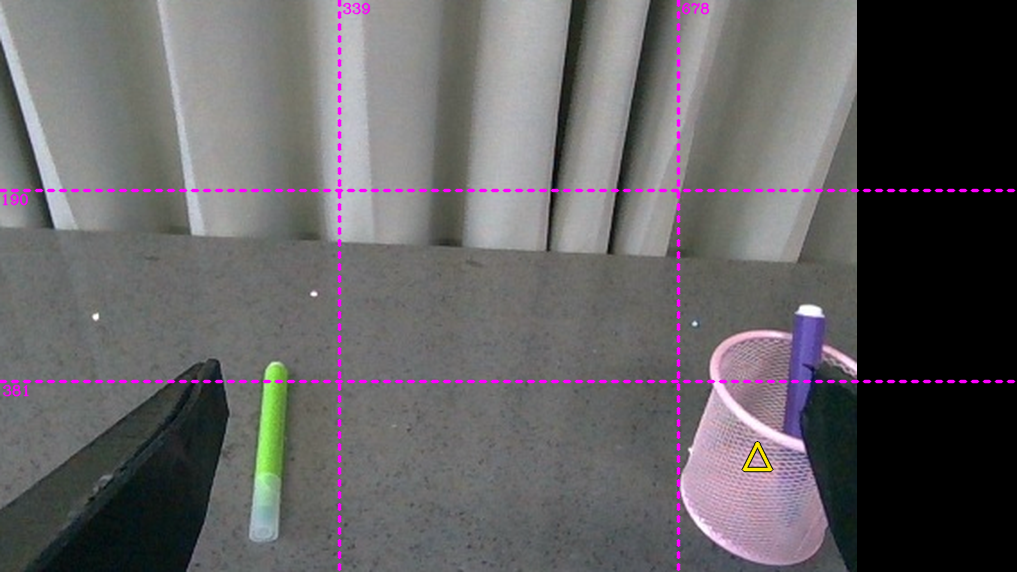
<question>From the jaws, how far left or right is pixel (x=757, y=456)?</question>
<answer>15 centimetres to the right</answer>
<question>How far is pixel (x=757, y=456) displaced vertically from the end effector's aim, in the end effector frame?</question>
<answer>20 centimetres down</answer>
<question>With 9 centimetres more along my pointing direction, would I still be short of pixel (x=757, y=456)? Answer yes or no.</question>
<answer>yes</answer>
